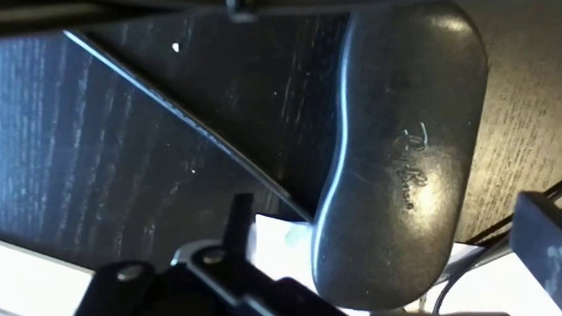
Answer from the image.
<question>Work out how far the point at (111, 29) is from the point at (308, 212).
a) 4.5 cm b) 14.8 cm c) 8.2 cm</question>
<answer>b) 14.8 cm</answer>
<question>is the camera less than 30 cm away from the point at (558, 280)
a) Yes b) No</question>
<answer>a) Yes</answer>
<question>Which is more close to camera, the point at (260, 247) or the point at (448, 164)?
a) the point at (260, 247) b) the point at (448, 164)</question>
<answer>b) the point at (448, 164)</answer>
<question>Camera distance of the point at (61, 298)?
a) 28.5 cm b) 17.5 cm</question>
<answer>a) 28.5 cm</answer>
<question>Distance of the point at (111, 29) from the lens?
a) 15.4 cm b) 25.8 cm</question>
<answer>b) 25.8 cm</answer>
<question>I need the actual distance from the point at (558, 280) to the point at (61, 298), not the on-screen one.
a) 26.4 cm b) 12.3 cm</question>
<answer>a) 26.4 cm</answer>
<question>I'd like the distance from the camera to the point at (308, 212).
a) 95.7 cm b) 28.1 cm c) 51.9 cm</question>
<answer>b) 28.1 cm</answer>
